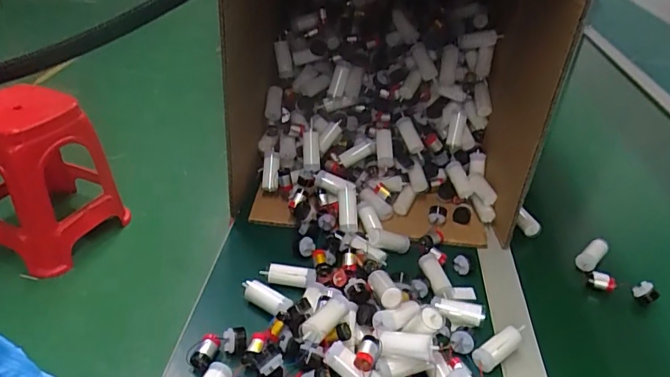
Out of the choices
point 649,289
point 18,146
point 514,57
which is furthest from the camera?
point 18,146

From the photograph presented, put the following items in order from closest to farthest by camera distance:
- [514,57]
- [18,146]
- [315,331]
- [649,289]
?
1. [315,331]
2. [649,289]
3. [514,57]
4. [18,146]

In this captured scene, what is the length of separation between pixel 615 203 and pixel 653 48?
0.481 m

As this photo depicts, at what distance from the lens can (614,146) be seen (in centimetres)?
123.4

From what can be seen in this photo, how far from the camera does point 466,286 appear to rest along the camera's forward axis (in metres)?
0.524

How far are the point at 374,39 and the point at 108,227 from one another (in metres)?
1.326

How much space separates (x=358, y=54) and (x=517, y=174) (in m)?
0.259

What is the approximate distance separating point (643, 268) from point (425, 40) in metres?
1.090

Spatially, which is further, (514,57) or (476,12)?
(476,12)

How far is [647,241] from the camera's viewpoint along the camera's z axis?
1325 millimetres

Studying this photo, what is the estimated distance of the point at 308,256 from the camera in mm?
534

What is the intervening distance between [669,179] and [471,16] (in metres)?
0.920

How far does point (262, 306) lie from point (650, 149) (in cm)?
116.3

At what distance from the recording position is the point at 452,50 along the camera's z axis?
636 mm

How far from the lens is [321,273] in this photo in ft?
1.610

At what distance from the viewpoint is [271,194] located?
23.95 inches

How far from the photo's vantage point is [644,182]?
1282 mm

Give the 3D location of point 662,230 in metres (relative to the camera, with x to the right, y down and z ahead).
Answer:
(0.870, 0.110, 1.291)

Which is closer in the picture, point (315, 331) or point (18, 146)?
point (315, 331)

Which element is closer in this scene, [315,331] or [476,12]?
[315,331]

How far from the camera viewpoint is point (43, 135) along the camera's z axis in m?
1.365

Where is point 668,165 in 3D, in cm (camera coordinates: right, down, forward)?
(84.3, -5.8, 122.6)

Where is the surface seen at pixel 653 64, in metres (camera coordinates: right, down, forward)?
(0.683, -0.266, 1.043)
